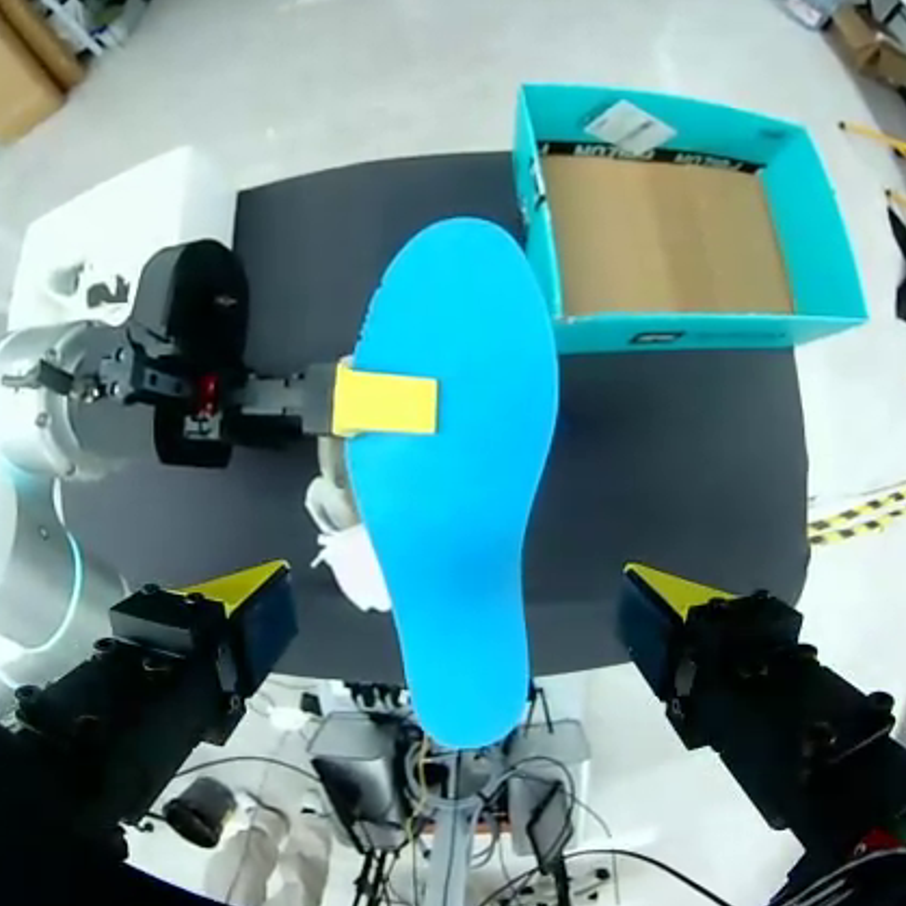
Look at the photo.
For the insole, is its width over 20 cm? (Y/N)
N.

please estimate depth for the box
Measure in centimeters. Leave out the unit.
53.9

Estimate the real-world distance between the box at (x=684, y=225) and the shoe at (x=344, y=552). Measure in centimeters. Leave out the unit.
60.0

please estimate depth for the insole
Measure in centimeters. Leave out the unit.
18.2

